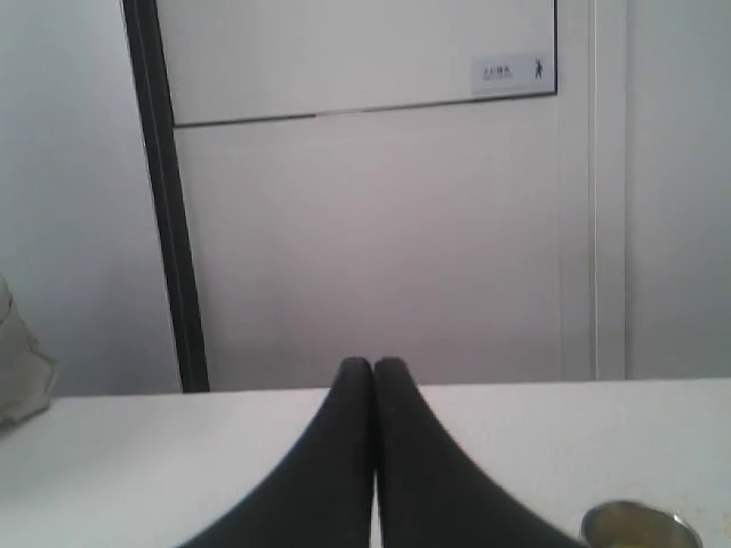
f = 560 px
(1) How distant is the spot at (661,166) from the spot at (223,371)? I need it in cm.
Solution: 93 cm
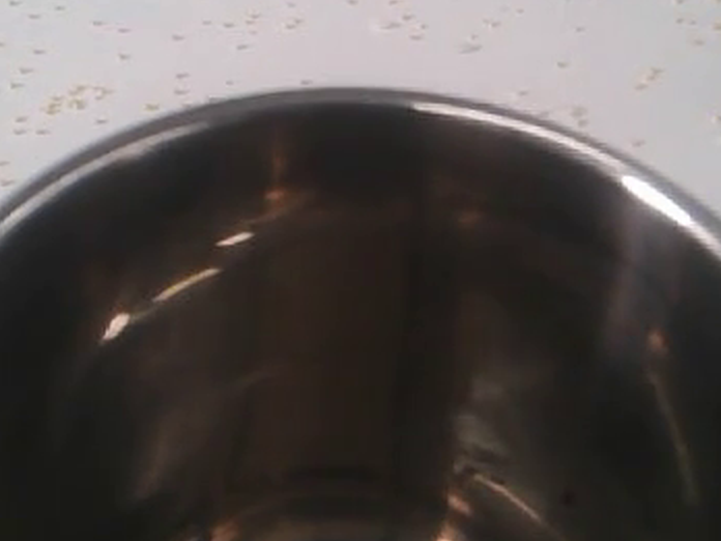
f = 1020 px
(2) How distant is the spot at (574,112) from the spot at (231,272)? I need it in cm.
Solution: 13 cm
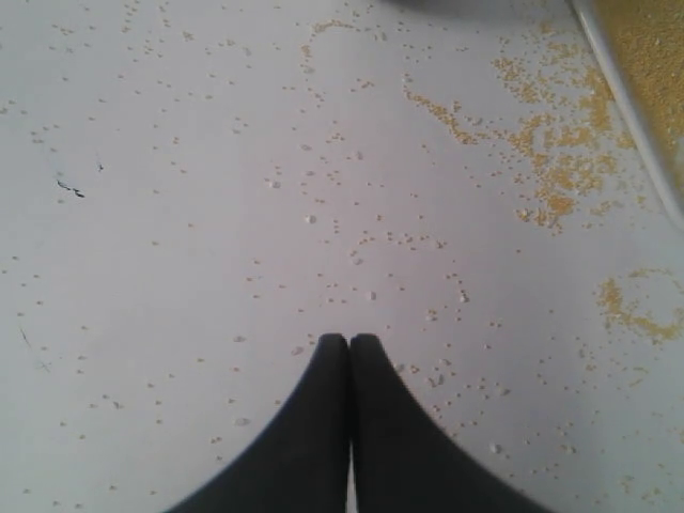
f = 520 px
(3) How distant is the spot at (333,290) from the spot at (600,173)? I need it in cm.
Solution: 17 cm
